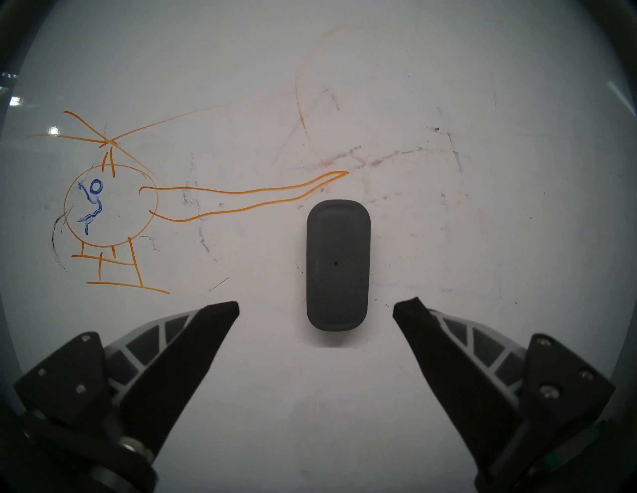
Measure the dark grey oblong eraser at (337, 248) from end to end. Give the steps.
True size ≈ 12.6 cm
Endpoints: (336, 331), (339, 199)
Size in pixels = √((339 - 336)² + (331 - 199)²) = 132 px
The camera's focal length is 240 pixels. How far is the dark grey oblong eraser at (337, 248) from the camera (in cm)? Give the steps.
Depth = focal length × true size / size in pixels = 240 × 12.6 / 132 = 22.9 cm
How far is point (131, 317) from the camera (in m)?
0.244
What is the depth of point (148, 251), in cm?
23.8
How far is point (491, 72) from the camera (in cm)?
22.8
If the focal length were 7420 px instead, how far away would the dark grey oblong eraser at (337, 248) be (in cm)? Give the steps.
Depth = focal length × true size / size in pixels = 7420 × 12.6 / 132 = 708.3 cm
